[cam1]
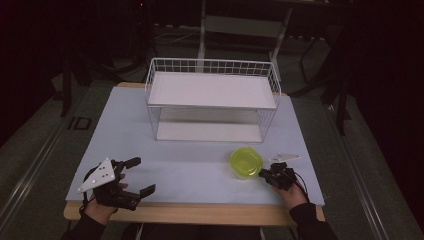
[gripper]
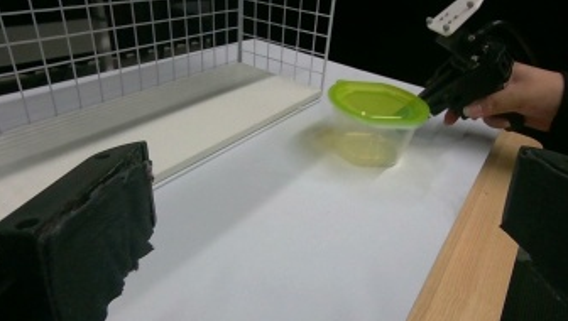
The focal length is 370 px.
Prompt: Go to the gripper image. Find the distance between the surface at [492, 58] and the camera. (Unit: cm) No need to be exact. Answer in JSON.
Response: {"answer_cm": 36}

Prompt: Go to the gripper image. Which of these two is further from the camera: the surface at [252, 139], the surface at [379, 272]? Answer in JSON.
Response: {"answer": "surface at [252, 139]"}

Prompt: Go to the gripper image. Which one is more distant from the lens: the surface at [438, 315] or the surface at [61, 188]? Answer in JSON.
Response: {"answer": "surface at [438, 315]"}

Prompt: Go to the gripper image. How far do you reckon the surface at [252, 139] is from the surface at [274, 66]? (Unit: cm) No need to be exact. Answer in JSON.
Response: {"answer_cm": 24}

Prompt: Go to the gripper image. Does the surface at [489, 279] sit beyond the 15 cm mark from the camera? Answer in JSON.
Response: {"answer": true}

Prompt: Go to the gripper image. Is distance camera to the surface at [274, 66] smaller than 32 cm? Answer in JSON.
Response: {"answer": false}

